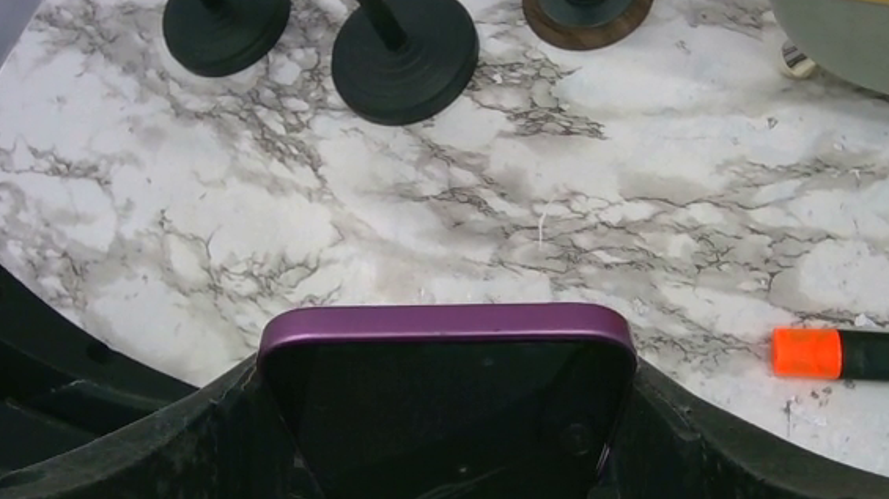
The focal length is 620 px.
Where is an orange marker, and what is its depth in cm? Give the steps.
Position in the image: (874, 354)
Edge pixels: (871, 379), (873, 332)
Size in pixels = √((873 − 871)² + (379 − 332)²) = 47 px
True size ≈ 2.5 cm
Depth = focal length × true size ÷ size in pixels = 620 × 2.5 ÷ 47 = 33.0 cm
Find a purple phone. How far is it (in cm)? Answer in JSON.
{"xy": [442, 422], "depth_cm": 12.6}
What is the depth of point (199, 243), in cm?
46.3
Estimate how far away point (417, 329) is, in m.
0.107
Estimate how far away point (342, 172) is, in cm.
45.1
